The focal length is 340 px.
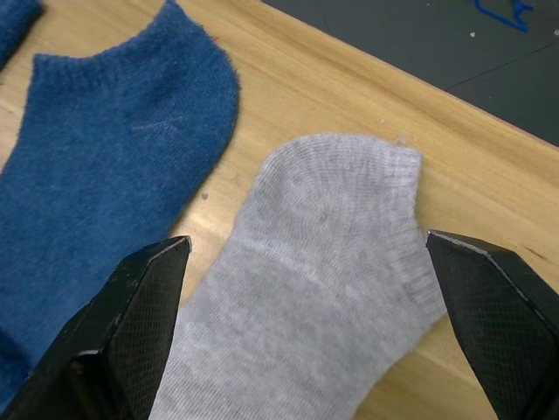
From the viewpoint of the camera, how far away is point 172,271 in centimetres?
9.2

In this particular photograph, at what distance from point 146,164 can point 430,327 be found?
0.477ft

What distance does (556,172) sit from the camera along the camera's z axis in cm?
15.6

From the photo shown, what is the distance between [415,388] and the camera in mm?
143

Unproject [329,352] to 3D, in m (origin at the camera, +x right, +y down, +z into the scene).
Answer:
(0.020, 0.058, 0.139)

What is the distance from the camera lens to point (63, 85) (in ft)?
0.543

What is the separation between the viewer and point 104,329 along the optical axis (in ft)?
0.194

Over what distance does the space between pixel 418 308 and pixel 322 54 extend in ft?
0.412

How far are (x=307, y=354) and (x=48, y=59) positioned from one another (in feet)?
0.589

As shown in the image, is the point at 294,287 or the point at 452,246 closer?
the point at 452,246

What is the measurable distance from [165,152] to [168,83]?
3.5 cm

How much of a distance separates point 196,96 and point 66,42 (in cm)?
7.9

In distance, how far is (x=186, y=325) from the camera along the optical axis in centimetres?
14.2

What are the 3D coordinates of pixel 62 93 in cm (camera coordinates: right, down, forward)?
(-10.8, -5.7, 16.7)

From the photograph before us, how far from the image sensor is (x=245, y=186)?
0.160 m

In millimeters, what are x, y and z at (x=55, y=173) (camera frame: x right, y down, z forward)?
(-109, -17, 163)

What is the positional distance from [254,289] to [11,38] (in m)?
0.176

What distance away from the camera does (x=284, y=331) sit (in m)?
0.142

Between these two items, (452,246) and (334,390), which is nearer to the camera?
(452,246)

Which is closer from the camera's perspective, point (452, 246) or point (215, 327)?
point (452, 246)

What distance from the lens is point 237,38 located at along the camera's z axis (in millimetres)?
169
